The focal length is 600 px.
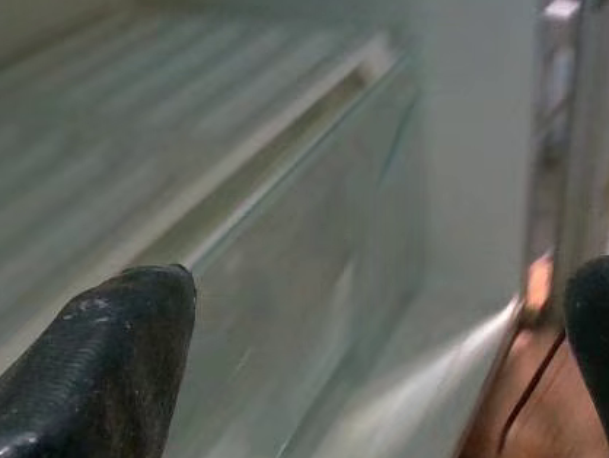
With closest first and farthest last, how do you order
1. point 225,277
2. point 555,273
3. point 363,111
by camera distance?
point 225,277 → point 363,111 → point 555,273

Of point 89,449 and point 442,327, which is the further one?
point 442,327

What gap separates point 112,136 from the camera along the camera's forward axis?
0.32m

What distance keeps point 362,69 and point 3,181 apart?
199 millimetres

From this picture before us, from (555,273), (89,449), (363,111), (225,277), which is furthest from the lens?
(555,273)

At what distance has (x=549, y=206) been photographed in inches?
17.29

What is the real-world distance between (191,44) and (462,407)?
1.053 ft

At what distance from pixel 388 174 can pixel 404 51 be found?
81mm

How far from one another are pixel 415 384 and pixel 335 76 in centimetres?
24.9

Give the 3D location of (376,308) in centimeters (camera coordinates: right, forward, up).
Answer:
(5.8, 47.2, -6.4)

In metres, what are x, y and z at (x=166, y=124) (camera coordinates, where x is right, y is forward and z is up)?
(-0.071, 0.316, 0.053)

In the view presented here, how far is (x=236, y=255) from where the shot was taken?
11.66 inches

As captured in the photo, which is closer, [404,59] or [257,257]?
[257,257]

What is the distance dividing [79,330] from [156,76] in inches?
12.42

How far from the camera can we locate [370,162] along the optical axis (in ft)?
1.27

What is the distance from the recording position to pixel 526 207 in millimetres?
447

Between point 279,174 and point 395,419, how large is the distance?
0.23 m

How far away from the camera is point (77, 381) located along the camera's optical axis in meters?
0.07

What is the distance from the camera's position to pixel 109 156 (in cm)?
30.0

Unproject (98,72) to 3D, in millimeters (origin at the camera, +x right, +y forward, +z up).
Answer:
(-128, 386, 97)

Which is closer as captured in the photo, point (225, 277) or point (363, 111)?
point (225, 277)

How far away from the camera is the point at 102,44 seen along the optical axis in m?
0.43

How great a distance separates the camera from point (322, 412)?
43.3cm
